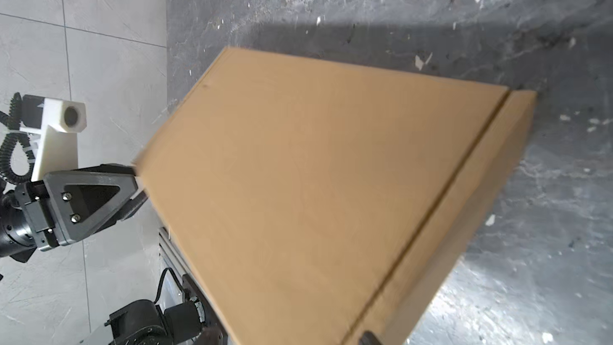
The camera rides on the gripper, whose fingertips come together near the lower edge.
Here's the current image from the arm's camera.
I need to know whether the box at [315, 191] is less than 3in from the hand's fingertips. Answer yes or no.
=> no
